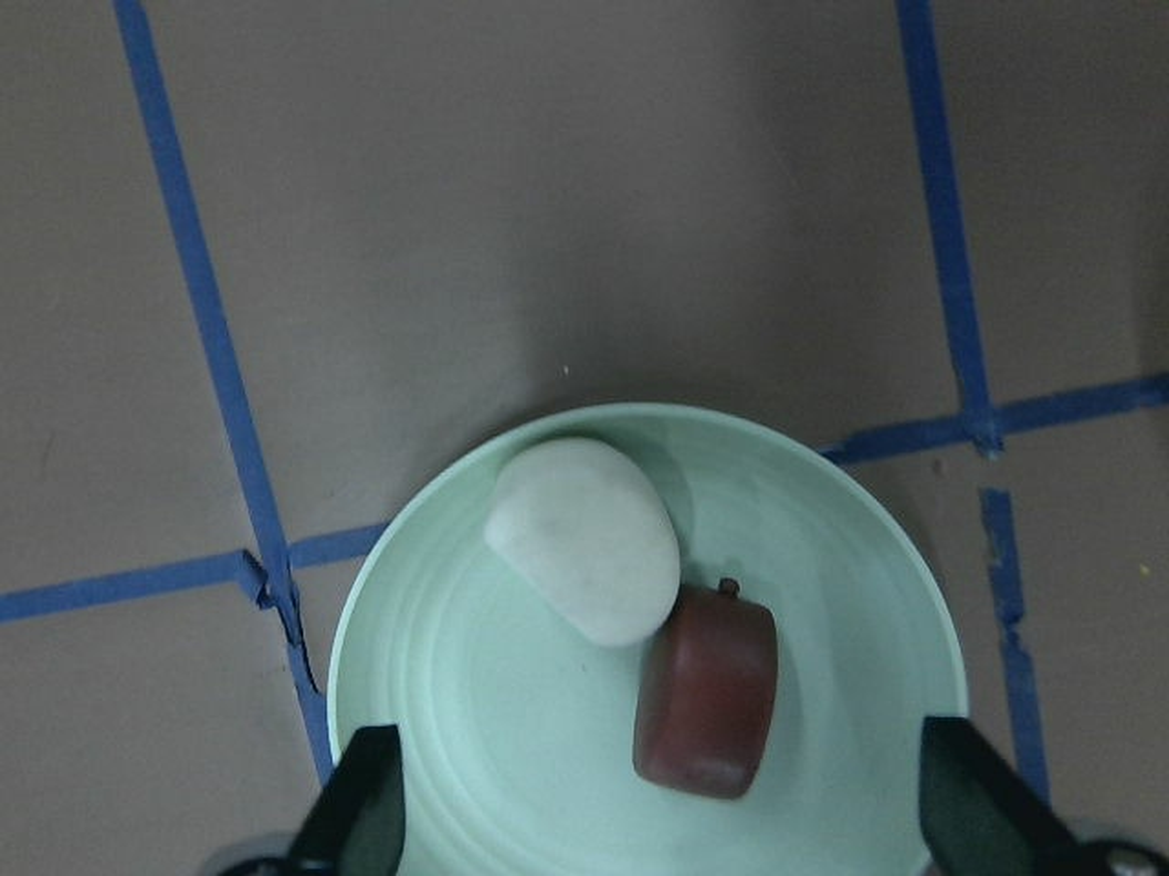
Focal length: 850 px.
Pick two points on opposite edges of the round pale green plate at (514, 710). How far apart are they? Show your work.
True span ≈ 18.9 cm
Opposite edges: (337, 639), (956, 639)
Span in the image = 956 − 337 = 619 px
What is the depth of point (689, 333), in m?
0.273
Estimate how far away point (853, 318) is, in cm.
27.0
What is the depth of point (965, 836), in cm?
12.4
